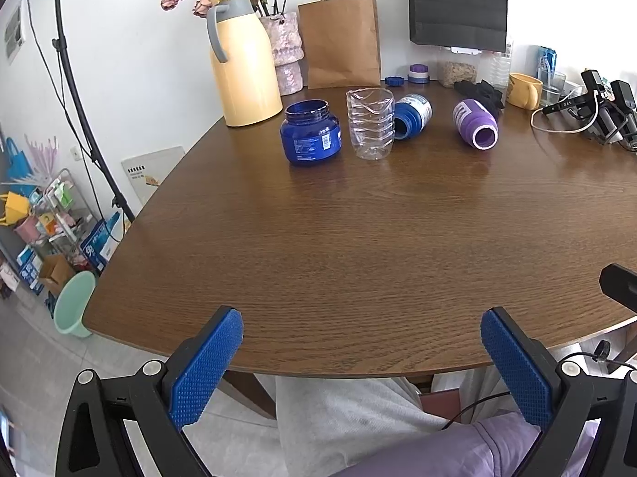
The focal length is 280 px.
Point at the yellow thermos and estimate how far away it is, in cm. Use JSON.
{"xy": [243, 58], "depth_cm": 43.7}
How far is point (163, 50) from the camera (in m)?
0.620
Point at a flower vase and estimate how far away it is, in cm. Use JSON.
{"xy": [286, 52], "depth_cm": 59.4}
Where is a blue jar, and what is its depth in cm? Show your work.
Location: (311, 133)
Endpoints: (280, 138), (339, 126)
Apparent size = sqrt((339 - 280)**2 + (138 - 126)**2) = 60 px
Actual size ~ 8.3 cm
Distance = focal length * actual size / apparent size = 280 * 8.3 / 60 = 38.7 cm
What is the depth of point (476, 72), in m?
0.657
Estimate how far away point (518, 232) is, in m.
0.288
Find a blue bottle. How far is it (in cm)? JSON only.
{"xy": [411, 116], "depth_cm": 41.0}
